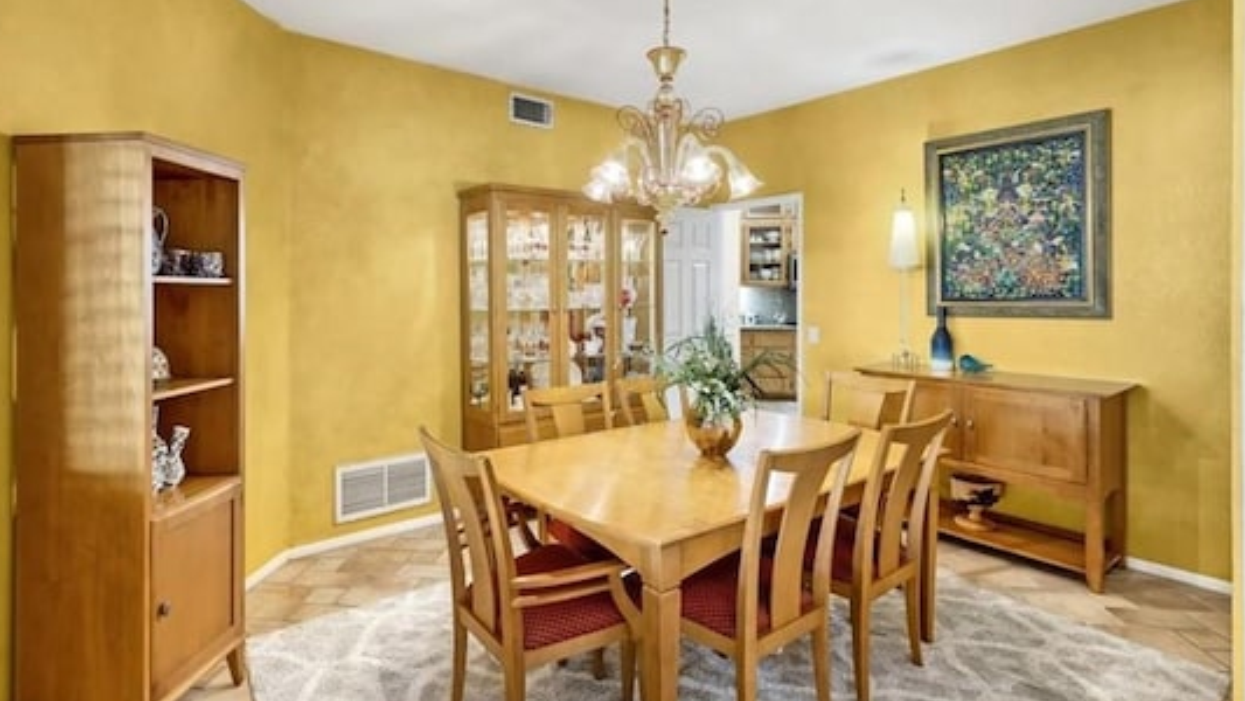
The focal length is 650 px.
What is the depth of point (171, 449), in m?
2.230
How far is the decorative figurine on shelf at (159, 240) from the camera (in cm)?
233.2
